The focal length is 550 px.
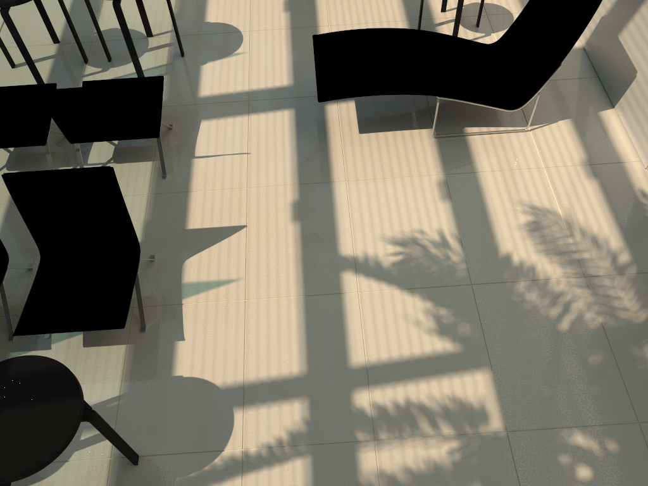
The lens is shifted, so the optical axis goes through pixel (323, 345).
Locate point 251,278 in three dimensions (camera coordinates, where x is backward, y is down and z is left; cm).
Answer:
(-409, -50, 54)

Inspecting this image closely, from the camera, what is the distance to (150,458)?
3.41 metres

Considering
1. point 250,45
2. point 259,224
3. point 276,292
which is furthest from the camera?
point 250,45

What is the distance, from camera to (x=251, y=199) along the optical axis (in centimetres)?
450

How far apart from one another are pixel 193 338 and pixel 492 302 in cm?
212

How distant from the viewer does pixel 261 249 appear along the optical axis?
13.9 feet

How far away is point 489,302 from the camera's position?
3.91 meters

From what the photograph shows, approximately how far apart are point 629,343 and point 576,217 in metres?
1.15

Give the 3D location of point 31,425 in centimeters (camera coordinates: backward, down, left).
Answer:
(-271, 39, 144)

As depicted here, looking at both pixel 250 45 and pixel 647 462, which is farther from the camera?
pixel 250 45

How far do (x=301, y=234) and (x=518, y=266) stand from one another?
5.41 ft

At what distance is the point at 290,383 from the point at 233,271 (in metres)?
1.04

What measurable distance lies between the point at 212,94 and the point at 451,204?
2.54m

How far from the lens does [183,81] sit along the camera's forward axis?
533cm

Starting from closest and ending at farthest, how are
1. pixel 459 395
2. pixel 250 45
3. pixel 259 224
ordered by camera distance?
pixel 459 395 → pixel 259 224 → pixel 250 45

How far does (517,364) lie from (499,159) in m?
1.96

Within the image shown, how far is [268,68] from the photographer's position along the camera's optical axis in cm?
539

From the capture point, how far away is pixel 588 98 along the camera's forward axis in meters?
5.00

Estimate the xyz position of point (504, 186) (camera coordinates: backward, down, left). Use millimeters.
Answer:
(-4480, -1294, -1462)

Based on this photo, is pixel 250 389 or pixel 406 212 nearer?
pixel 250 389

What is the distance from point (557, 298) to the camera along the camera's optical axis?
391cm

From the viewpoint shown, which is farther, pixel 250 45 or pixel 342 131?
pixel 250 45

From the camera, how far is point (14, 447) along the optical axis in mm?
2660
